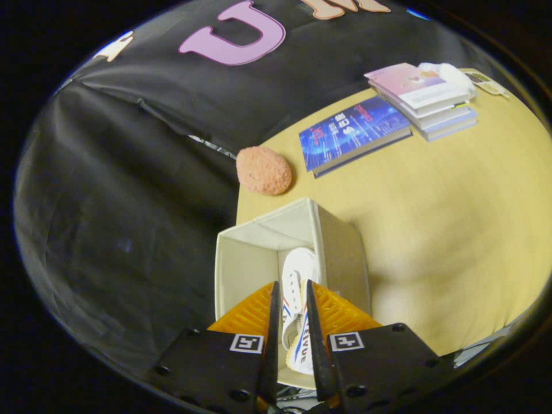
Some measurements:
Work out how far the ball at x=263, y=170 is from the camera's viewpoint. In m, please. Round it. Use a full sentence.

In camera coordinates, the ball at x=263, y=170 has a depth of 0.47 m.

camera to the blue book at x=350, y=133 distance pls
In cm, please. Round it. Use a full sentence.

The blue book at x=350, y=133 sits 39 cm from the camera.

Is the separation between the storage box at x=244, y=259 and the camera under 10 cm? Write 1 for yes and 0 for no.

0

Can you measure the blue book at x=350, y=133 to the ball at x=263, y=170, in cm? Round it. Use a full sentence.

distance from the blue book at x=350, y=133 to the ball at x=263, y=170 is roughly 24 cm

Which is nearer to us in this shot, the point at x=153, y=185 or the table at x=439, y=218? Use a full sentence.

Comparing how far the point at x=153, y=185 and the table at x=439, y=218 are from the camera, the nearer is the table at x=439, y=218.

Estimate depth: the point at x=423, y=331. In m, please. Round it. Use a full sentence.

The distance between the lens and the point at x=423, y=331 is 0.16 m.

